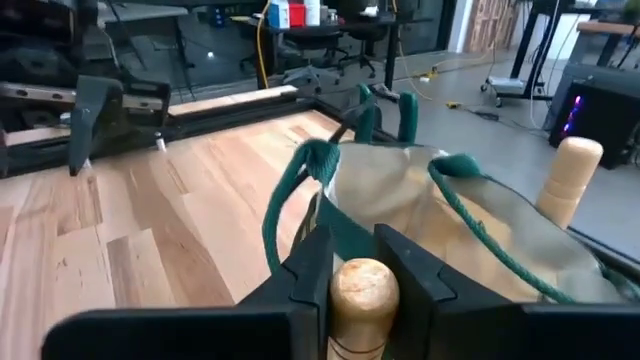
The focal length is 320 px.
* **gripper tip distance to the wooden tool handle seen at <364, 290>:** 36 millimetres
